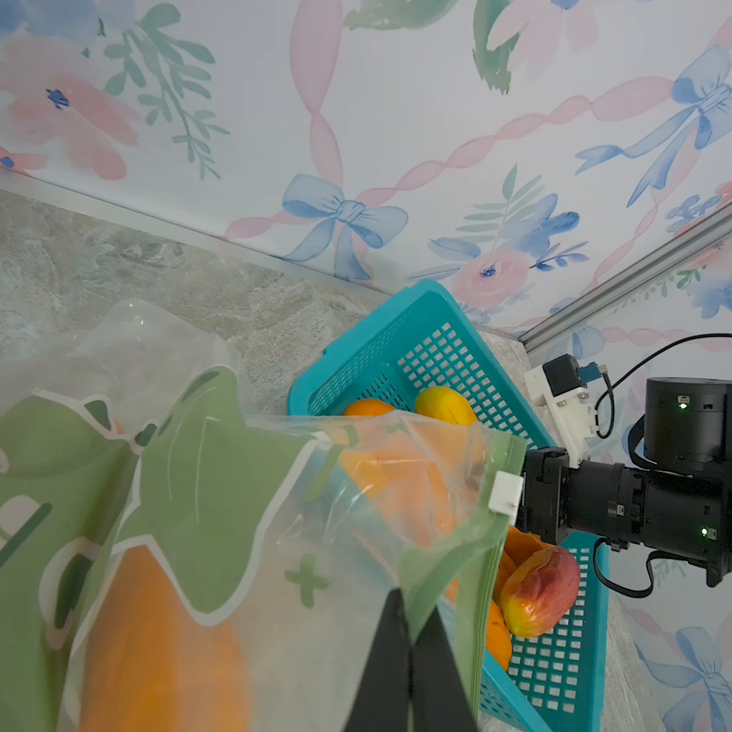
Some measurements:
I need the length of the orange mango @ (540, 590). A rough figure will do.
about 94 mm
Which is the far one, the orange mango @ (540, 590) or the teal basket?
the teal basket
Could you work out the distance between the teal basket @ (414, 346) and the orange mango @ (540, 590)? A rough figure will do.
about 269 mm
